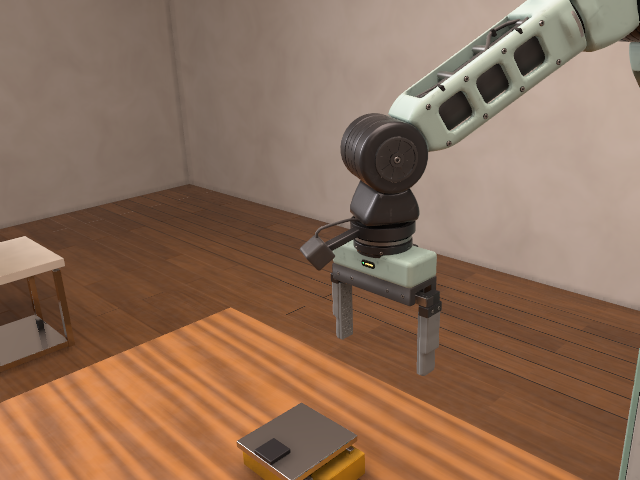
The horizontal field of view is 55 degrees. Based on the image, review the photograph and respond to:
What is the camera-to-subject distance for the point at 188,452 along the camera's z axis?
40.64 inches

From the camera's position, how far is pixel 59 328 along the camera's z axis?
3167mm

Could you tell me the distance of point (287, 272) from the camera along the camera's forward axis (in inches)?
148.06

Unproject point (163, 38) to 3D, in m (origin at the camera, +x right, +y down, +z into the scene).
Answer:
(-1.383, -1.781, 5.401)

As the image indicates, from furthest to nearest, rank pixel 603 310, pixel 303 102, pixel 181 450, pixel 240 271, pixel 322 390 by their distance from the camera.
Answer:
pixel 303 102 > pixel 240 271 > pixel 603 310 > pixel 322 390 > pixel 181 450

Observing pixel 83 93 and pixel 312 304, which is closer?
pixel 312 304

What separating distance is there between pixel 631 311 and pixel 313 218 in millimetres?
2370

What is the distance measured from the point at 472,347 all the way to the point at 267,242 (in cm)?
186.4

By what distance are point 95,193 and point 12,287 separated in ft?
5.66

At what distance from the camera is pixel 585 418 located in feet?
7.60

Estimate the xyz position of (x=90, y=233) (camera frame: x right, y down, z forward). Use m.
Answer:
(-1.731, -0.049, 4.609)

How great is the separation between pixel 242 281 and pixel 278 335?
228.1 cm

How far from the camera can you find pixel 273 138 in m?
4.83

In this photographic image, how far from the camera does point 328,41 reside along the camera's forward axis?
4.15 metres

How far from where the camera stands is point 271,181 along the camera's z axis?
4998 mm

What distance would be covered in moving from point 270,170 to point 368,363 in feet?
8.43

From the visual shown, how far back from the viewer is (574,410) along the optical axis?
7.762ft

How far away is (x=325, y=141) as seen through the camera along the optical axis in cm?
442.5

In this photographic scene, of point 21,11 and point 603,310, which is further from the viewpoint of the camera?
point 21,11

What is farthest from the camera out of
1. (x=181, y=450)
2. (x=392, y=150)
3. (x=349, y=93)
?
(x=349, y=93)

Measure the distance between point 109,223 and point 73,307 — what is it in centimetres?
154.2

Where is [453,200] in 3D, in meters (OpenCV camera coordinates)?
(0.821, -0.243, 3.759)

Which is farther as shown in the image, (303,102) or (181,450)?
(303,102)
